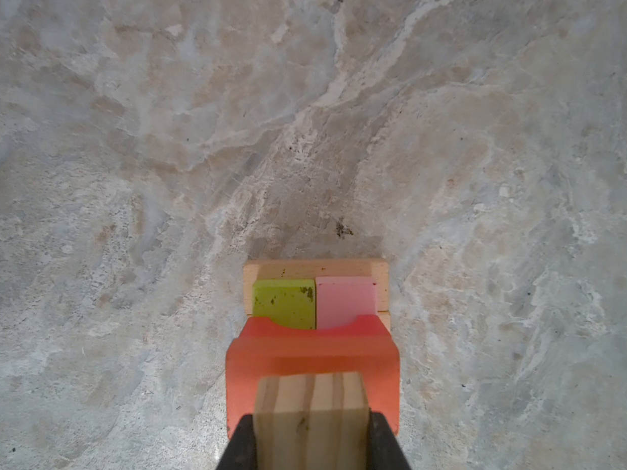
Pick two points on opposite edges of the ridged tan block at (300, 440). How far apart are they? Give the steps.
Real size ≈ 2.7 cm
Opposite edges: (256, 443), (366, 438)
Size in pixels = sqrt((366 - 256)^2 + (443 - 438)^2) = 110 px
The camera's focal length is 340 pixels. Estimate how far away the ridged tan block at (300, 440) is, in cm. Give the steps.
Distance from the camera = focal length * real size / size in pixels = 340 * 2.7 / 110 = 8.3 cm
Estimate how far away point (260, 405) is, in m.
0.087
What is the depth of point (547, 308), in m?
0.195
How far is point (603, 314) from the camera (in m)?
0.197
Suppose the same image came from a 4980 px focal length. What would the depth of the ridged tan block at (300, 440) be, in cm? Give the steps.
Distance from the camera = focal length * real size / size in pixels = 4980 * 2.7 / 110 = 122.2 cm
